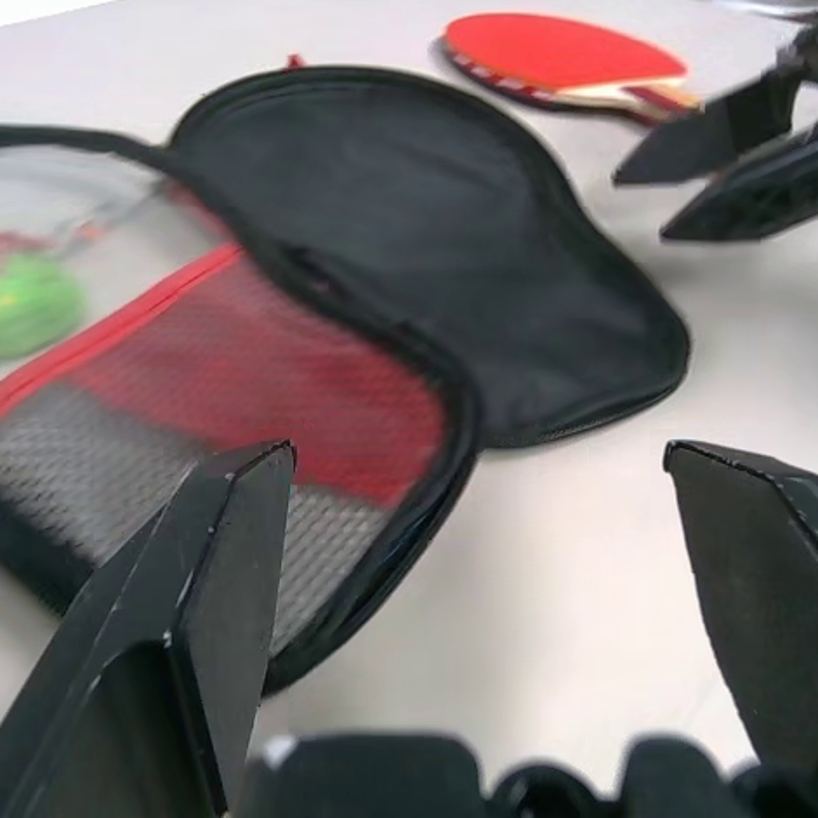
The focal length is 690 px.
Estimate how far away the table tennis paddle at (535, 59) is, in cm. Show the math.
True size ~ 16.0 cm
Edges: (444, 46), (681, 80)
Size in pixels = sqrt((681 - 444)**2 + (80 - 46)**2) = 239 px
Depth = focal length * true size / size in pixels = 690 * 16.0 / 239 = 46.2 cm
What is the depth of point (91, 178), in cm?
29.5
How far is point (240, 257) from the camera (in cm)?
24.7
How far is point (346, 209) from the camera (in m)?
0.295
